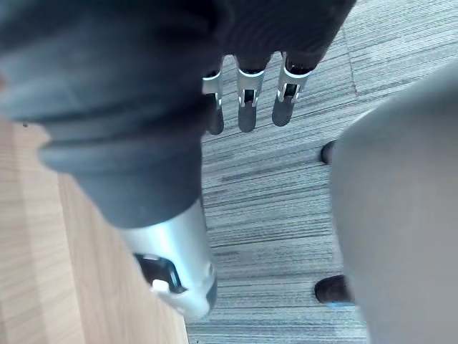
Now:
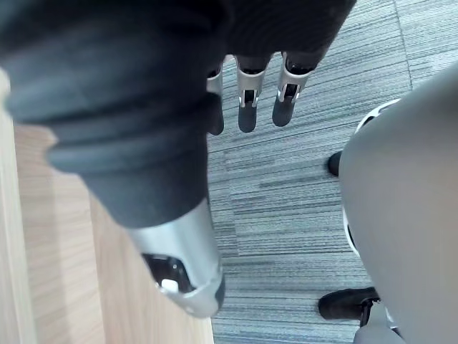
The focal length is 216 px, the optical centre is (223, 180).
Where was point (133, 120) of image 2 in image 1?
on the gripper
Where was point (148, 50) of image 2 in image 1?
on the gripper
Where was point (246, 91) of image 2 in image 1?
on the gripper
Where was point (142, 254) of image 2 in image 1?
on the gripper
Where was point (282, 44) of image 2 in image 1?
on the gripper
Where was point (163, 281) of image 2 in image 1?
on the gripper
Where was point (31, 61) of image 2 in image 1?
on the gripper
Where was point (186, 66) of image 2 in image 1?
on the gripper
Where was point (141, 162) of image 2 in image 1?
on the gripper
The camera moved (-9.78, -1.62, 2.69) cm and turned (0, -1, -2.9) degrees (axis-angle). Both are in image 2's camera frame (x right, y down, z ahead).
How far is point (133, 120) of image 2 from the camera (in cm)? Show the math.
Match in image 1: it moves with the camera, so can't triangulate
Estimated depth: about 4.3 cm
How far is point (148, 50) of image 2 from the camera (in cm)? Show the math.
Match in image 1: it moves with the camera, so can't triangulate
Estimated depth: about 4.0 cm
